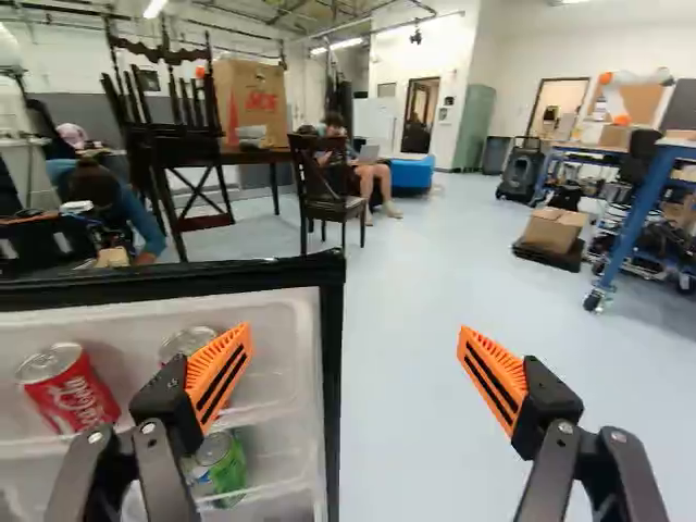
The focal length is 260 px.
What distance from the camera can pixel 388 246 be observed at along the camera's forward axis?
2.39m

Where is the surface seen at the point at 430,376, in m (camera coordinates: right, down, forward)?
(0.307, 0.460, 1.133)

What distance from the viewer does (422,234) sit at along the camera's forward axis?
2.71 m

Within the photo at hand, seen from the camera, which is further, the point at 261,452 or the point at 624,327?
the point at 624,327

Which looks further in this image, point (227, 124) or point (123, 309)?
point (227, 124)

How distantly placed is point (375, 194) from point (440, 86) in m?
4.69

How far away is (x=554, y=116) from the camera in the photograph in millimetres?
5756

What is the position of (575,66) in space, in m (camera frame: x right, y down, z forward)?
(4.480, -4.248, 5.223)

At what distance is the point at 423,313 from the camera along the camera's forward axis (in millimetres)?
1528

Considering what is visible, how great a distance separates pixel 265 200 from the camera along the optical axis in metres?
3.59

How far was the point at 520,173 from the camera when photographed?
4.01m

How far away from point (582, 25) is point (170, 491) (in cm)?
828.5

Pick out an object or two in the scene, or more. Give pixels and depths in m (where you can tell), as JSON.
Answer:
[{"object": "green can", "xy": [224, 465], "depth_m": 0.339}, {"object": "blue-framed table", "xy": [641, 208], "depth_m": 1.380}, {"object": "red can", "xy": [71, 389], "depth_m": 0.239}, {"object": "person", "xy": [114, 208]}]

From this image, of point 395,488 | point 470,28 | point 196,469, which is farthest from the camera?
point 470,28

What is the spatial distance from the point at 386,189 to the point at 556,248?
182.0 centimetres

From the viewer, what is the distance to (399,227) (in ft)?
9.38

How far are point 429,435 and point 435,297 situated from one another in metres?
0.92

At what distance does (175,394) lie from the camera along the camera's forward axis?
112mm
